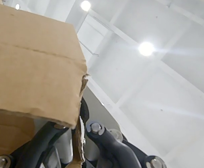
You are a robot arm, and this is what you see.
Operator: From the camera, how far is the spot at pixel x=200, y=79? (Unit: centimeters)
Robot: around 501.1 cm
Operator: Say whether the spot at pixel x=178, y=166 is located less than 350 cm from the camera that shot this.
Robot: nope
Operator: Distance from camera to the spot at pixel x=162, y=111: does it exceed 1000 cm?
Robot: nope
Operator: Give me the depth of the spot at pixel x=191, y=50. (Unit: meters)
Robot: around 5.057 m
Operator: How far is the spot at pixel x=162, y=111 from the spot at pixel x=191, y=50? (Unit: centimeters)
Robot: around 203.5 cm
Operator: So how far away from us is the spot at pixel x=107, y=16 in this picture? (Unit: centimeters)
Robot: around 639.9 cm
